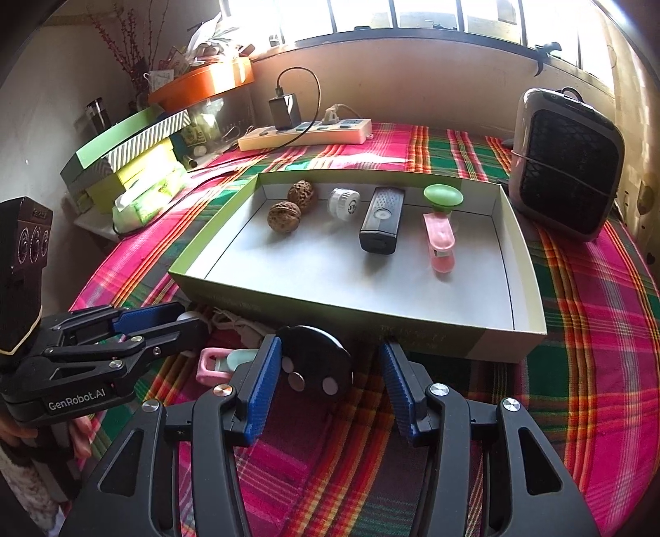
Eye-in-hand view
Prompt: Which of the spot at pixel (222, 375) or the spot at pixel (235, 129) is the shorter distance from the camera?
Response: The spot at pixel (222, 375).

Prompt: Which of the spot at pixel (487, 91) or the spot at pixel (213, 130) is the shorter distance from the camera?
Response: The spot at pixel (487, 91).

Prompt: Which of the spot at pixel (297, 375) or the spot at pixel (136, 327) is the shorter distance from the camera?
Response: The spot at pixel (297, 375).

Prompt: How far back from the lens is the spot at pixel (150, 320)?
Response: About 0.151 m.

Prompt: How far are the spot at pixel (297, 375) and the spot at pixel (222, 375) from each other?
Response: About 0.041 m.

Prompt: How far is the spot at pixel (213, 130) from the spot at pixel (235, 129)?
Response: About 0.069 m.

